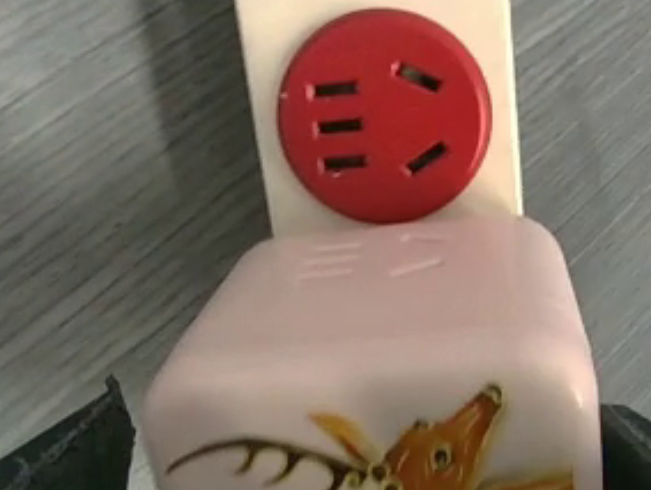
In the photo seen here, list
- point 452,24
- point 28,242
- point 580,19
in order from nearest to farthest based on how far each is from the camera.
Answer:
point 452,24 < point 28,242 < point 580,19

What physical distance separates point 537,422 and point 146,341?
0.338 feet

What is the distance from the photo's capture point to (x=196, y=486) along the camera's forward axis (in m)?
0.11

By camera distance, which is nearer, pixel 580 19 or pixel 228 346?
pixel 228 346

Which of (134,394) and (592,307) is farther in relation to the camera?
(592,307)

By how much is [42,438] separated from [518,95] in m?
0.15

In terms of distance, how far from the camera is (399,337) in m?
0.11

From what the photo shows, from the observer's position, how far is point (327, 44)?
0.15 meters

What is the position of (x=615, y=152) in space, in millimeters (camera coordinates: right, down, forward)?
(84, -27, 259)

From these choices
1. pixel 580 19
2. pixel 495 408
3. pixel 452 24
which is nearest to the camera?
pixel 495 408

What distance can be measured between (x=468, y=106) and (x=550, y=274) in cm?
3.5

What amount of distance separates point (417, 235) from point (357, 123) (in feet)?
0.07

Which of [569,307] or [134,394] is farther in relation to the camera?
[134,394]

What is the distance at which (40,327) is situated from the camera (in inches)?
6.75

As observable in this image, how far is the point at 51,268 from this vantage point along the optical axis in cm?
17.0

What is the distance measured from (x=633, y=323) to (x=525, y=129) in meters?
0.09

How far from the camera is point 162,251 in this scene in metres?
0.18

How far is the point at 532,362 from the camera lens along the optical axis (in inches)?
3.93

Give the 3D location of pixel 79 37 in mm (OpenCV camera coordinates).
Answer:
(-43, -37, 166)

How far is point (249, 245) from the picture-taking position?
0.19m

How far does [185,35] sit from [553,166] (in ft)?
0.37

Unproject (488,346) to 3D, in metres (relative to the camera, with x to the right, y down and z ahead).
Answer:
(0.019, 0.012, 0.102)

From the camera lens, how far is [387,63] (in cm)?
14.5
